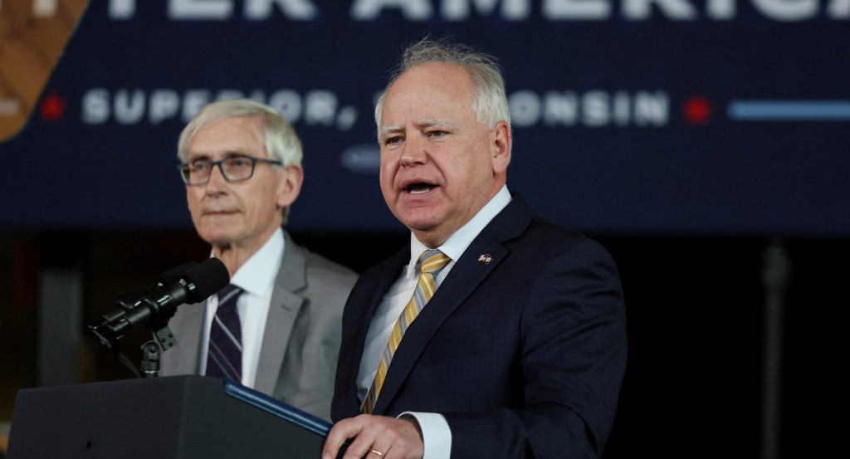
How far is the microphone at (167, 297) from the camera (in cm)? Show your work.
Edges: (97, 339), (225, 265)
Real span across the line of sight ≈ 18.4 cm
Apparent span = √((225 − 97)² + (339 − 265)²) = 148 px
Focal length ≈ 3740 px
Depth = focal length × real span ÷ apparent span = 3740 × 18.4 ÷ 148 = 465.0 cm
